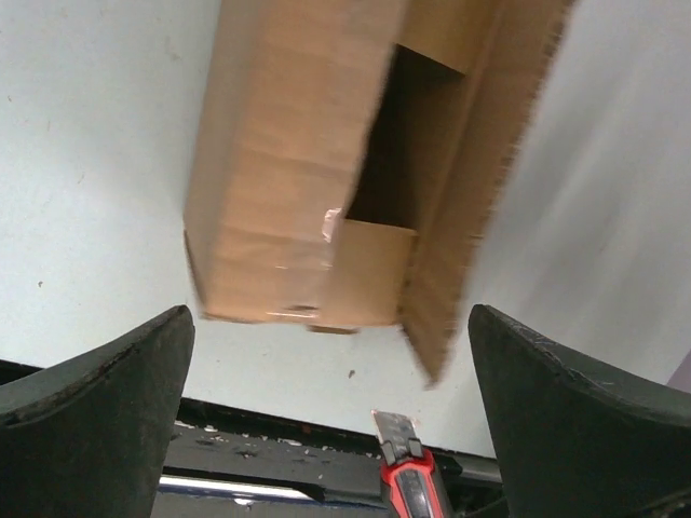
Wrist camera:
How distant is the red-and-black utility knife at column 414, row 491 from the gripper fingertips?
(1) 7 cm
(2) 14 cm
(2)
If the gripper were to line up with the box at column 371, row 94, would it shift left or right?
(1) left
(2) right
(2)
How far does the hand need to go straight ahead to be even with the box at column 371, row 94?
(1) 8 cm
(2) 5 cm
(3) 11 cm
(1)
